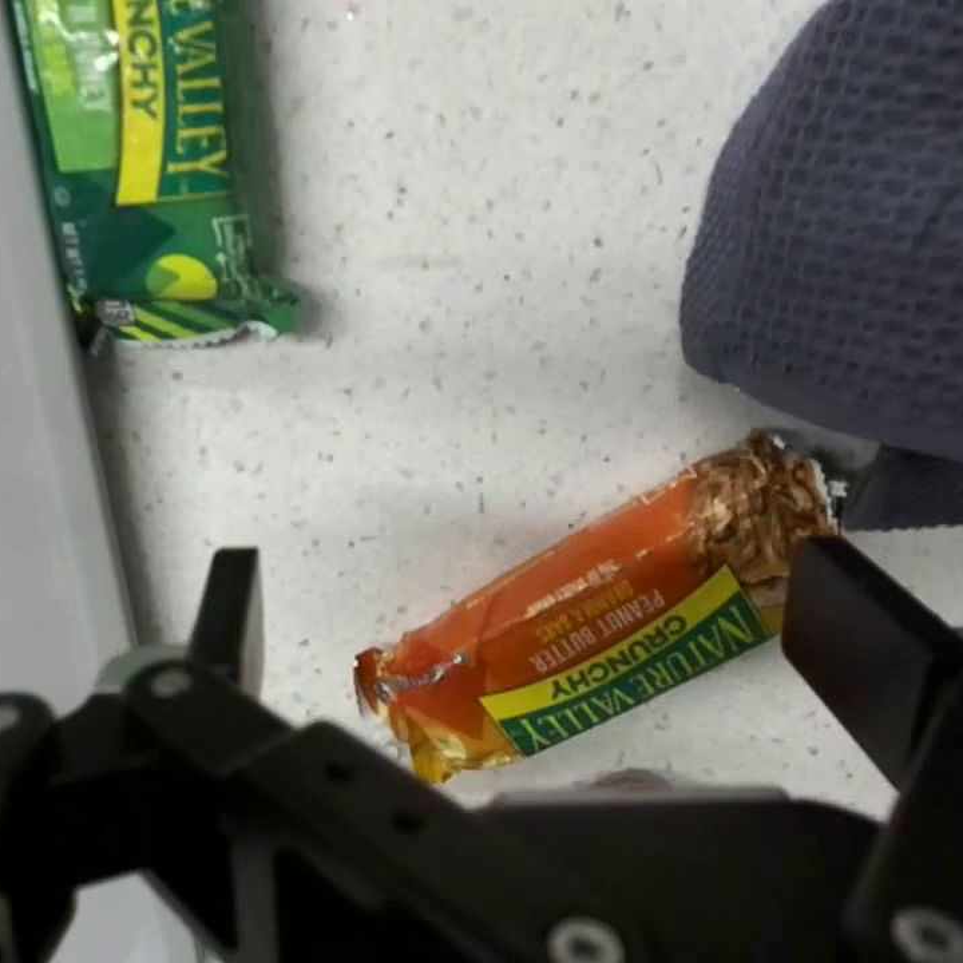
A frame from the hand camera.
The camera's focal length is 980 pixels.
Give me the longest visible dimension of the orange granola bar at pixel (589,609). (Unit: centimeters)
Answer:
The true length of the orange granola bar at pixel (589,609), not its pixel size, is 11.8 centimeters.
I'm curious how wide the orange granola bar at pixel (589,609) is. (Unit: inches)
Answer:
The orange granola bar at pixel (589,609) is approximately 1.7 inches in width.
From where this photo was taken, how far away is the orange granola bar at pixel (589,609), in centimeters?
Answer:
The distance from the camera to the orange granola bar at pixel (589,609) is 23.0 centimeters.
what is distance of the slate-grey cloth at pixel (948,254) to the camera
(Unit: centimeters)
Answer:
In this image, the depth of the slate-grey cloth at pixel (948,254) is roughly 17.0 centimeters.
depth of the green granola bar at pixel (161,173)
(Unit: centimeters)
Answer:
Looking through the camera, the green granola bar at pixel (161,173) is about 18.7 centimeters away.
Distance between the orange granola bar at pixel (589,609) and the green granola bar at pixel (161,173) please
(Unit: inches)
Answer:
The distance separating the orange granola bar at pixel (589,609) and the green granola bar at pixel (161,173) is roughly 5.4 inches.
